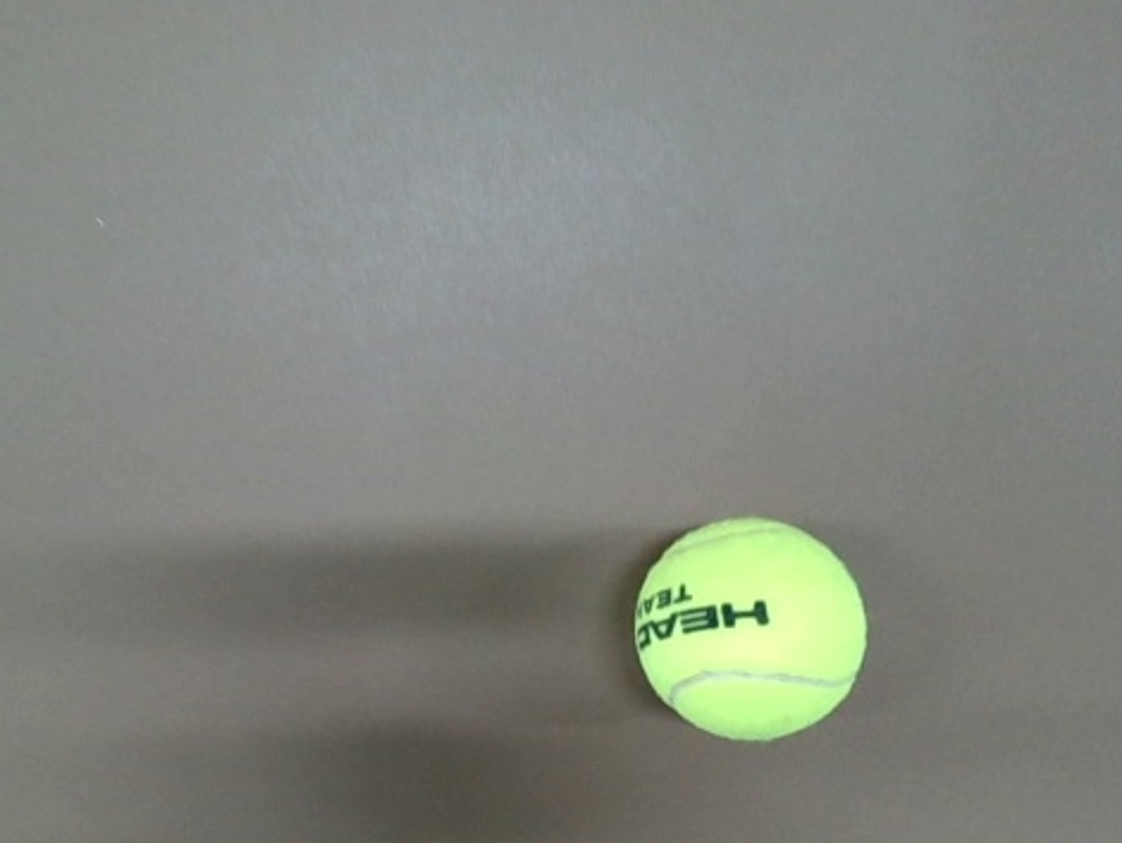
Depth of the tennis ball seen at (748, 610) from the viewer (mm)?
249 mm or so.
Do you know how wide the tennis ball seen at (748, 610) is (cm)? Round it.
Something like 6 cm.
